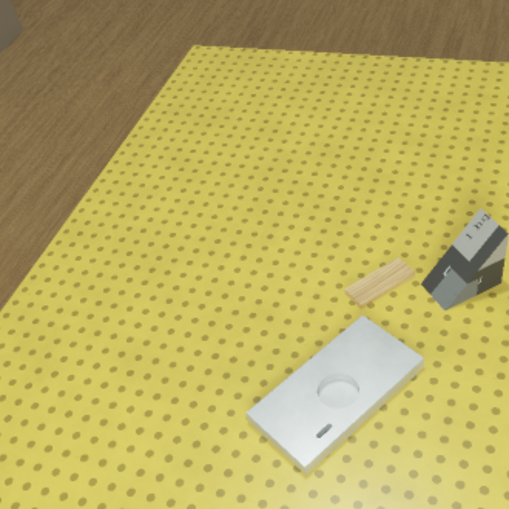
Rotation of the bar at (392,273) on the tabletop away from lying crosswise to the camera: 32 deg
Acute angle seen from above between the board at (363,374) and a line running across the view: 41 deg
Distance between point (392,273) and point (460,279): 8.3 centimeters
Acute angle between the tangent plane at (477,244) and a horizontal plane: 46 deg
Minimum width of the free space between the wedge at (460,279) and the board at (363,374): 7.5 centimeters
